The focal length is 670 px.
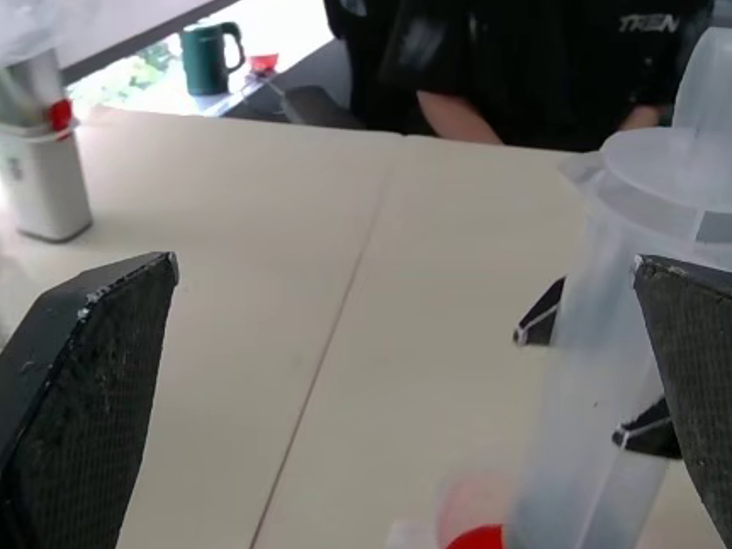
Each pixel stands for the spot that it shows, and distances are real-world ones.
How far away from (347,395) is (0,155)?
32.4 centimetres

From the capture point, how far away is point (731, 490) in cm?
8.1

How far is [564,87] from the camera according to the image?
3.009 feet

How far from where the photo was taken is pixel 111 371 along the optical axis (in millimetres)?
76

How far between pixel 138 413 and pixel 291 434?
12.58 inches

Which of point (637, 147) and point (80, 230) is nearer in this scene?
point (637, 147)

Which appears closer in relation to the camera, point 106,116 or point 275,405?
point 275,405

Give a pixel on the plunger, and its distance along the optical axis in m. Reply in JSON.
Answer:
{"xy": [722, 75], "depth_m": 0.151}

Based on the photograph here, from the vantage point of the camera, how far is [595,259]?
15.9 centimetres

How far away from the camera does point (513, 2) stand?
0.876 metres

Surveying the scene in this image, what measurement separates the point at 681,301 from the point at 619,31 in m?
0.911

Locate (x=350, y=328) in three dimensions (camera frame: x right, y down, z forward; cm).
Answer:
(-1.1, 3.7, 46.8)

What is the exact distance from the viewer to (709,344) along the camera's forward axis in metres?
0.085

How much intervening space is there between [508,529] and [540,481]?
0.032 meters

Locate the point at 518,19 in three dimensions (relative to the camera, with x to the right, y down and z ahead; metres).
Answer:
(0.203, -0.340, 0.884)

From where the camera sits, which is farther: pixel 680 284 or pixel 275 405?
pixel 275 405

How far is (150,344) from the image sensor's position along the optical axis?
0.089m

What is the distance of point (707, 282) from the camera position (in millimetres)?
86
